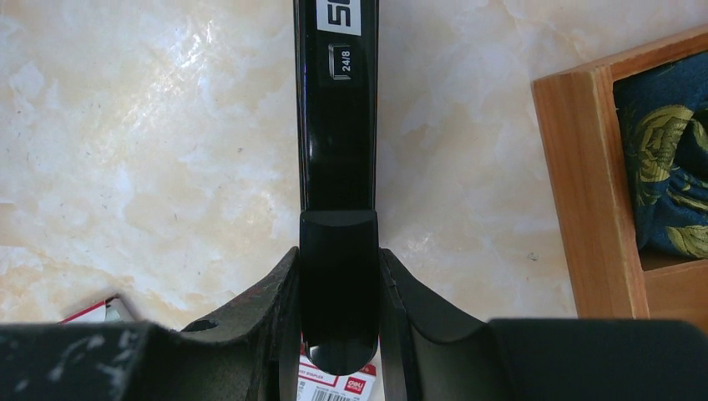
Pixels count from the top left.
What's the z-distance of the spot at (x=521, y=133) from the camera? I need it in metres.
~0.179 metres
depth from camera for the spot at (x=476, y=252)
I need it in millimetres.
~194 millimetres
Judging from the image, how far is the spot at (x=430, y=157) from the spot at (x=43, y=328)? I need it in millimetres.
~167 millimetres
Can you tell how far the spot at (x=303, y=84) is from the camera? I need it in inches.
~5.0 inches
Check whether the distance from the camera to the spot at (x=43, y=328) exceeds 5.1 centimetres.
no
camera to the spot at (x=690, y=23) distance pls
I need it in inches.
~6.6 inches
